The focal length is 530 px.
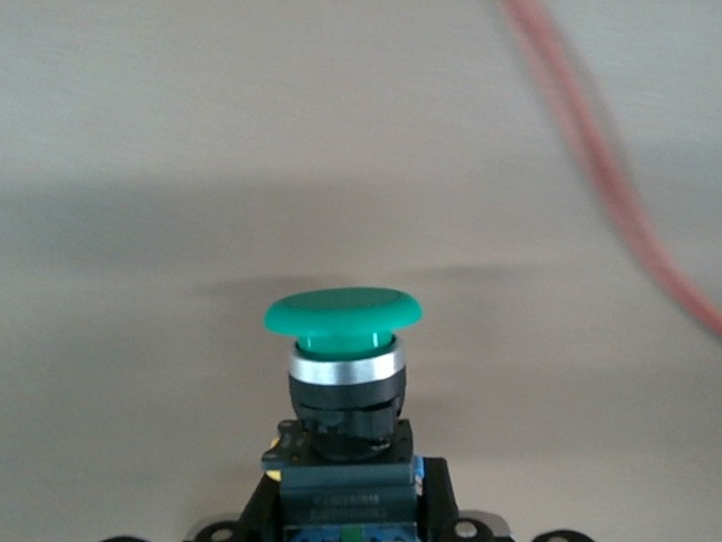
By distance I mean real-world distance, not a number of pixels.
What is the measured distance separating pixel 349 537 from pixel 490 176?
0.398 feet

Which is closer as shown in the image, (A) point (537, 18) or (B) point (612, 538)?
(A) point (537, 18)

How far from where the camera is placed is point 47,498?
22.2 cm

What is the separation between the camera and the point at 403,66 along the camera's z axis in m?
0.175

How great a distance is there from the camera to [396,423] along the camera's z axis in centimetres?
13.7

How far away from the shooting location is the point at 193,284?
0.196 metres

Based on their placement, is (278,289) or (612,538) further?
(612,538)

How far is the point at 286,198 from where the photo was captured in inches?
7.38

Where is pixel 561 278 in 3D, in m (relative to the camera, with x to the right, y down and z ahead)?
(0.073, 0.003, 0.190)

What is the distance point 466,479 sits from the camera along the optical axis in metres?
0.212

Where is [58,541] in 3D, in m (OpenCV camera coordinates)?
(-0.127, 0.114, 0.227)

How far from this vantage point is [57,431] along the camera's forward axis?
0.214 meters

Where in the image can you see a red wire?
(593, 157)

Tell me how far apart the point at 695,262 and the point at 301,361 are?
0.151 metres

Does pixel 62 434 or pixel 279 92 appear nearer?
pixel 279 92

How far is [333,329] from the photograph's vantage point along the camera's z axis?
0.120 meters

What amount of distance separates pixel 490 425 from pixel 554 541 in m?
0.102

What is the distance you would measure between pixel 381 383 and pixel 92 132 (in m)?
0.135
